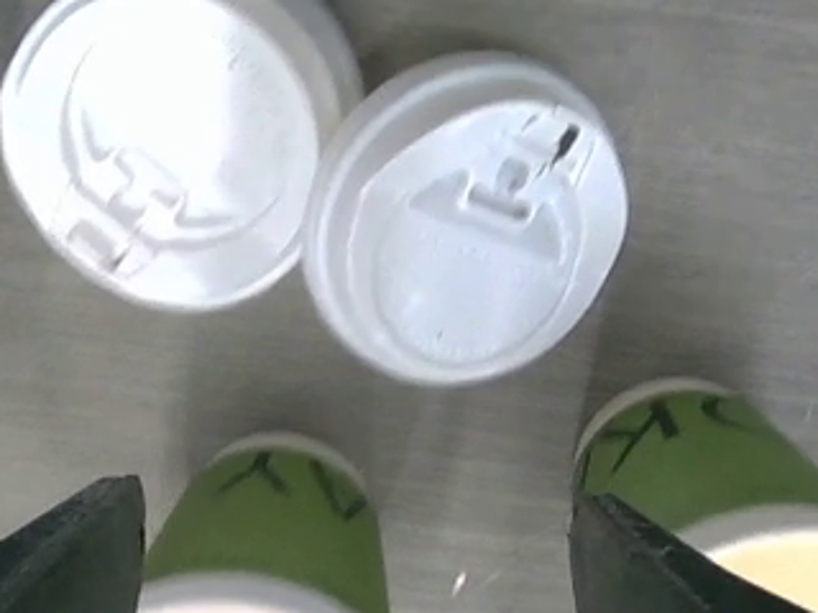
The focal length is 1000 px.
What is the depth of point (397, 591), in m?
0.35
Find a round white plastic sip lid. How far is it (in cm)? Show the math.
Position in the image: (177, 95)
Endpoints: (12, 58), (313, 174)
Apparent size = √((313 − 12)² + (174 − 58)²) = 323 px
True size ≈ 7.9 cm
Depth = focal length × true size / apparent size = 1000 × 7.9 / 323 = 24.5 cm
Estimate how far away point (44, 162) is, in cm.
25.3
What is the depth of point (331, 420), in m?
0.32
